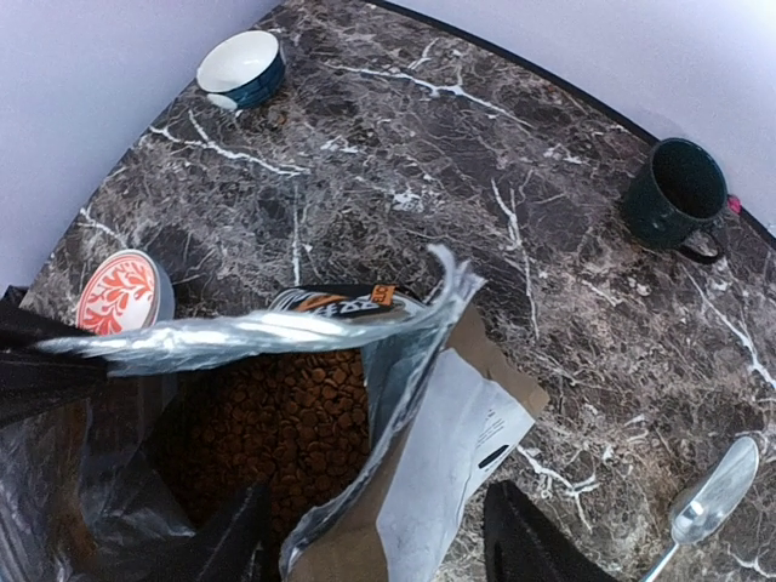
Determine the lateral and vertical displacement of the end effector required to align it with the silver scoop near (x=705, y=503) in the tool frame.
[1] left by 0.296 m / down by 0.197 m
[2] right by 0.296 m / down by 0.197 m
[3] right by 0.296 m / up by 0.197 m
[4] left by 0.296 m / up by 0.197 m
2
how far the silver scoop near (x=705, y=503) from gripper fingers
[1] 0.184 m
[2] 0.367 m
2
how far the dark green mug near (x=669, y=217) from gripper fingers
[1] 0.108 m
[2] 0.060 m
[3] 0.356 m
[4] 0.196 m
3
